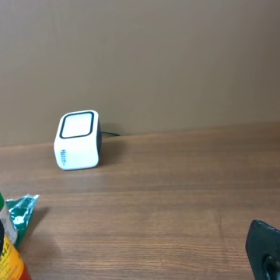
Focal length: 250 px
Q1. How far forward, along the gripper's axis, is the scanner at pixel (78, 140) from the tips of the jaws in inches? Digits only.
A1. 15.6

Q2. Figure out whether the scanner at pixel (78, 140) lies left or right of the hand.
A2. left

